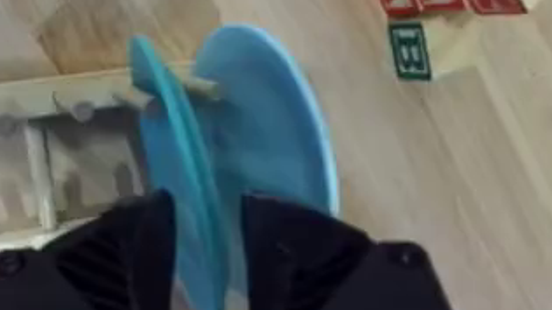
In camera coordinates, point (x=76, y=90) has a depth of twenty-six centimetres.
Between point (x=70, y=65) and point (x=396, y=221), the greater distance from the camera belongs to point (x=396, y=221).
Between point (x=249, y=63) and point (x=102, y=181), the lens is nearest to point (x=249, y=63).
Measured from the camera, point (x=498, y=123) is thirty-eight centimetres away.
